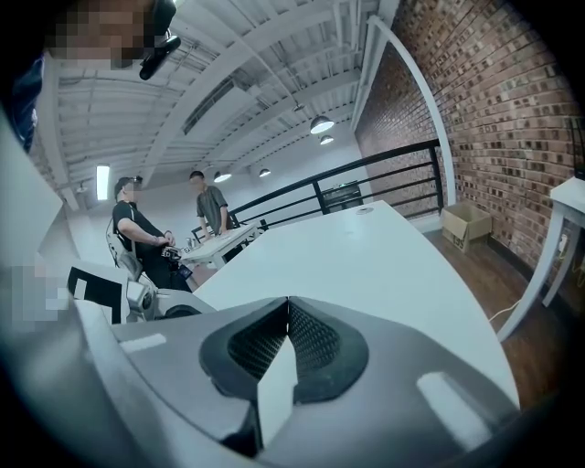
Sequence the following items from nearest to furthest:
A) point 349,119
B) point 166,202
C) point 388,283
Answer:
1. point 388,283
2. point 166,202
3. point 349,119

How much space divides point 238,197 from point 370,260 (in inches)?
194.81

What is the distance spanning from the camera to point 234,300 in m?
0.264

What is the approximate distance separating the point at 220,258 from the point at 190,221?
129.58 inches

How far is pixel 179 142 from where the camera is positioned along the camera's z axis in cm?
202.3

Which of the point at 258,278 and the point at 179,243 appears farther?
the point at 179,243

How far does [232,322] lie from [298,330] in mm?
47

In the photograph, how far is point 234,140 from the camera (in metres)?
2.763

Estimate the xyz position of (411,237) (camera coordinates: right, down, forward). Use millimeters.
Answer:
(234, 16, 220)

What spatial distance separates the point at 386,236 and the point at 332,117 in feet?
14.367

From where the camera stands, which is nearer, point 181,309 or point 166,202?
point 181,309

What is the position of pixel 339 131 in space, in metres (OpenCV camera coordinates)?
(1.605, -3.311, 3.958)

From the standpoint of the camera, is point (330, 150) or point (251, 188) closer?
point (330, 150)

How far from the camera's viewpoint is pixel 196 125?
1618mm

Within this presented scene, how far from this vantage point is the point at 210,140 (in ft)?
8.457

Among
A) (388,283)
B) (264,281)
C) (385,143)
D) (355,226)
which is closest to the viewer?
(388,283)

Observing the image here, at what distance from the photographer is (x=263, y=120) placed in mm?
2420

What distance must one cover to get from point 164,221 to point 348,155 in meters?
5.767

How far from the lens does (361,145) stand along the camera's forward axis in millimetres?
3757

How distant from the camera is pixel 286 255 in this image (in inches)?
14.84

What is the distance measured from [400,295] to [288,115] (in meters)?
3.984

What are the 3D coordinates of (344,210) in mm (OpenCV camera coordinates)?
(213, -76, 543)

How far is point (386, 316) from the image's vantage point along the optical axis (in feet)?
0.404
